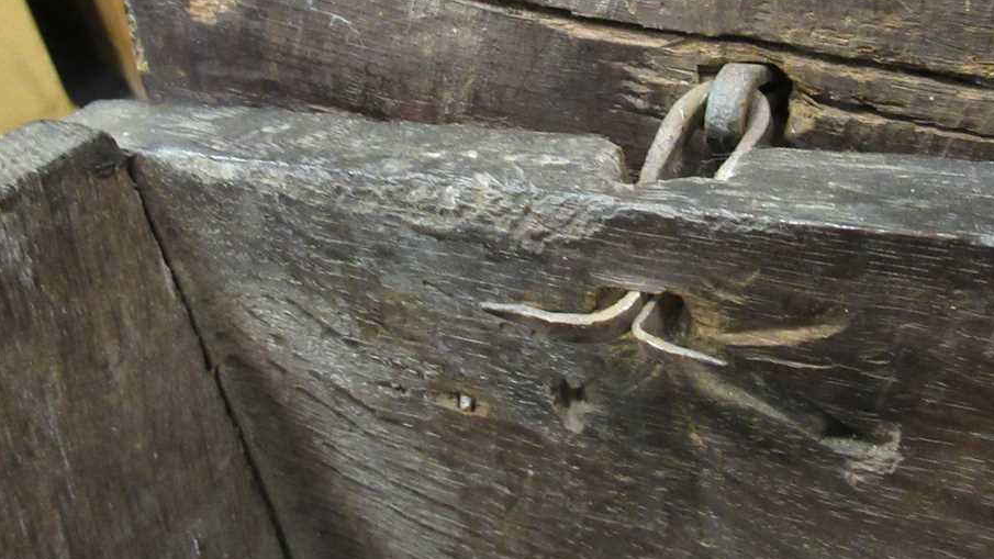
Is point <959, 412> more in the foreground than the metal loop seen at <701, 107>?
Yes.
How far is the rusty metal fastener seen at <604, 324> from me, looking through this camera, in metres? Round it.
0.33 metres.
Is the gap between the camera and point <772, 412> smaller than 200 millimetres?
No.
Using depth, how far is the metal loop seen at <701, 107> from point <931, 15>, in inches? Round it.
2 inches.
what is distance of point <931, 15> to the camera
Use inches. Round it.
13 inches.
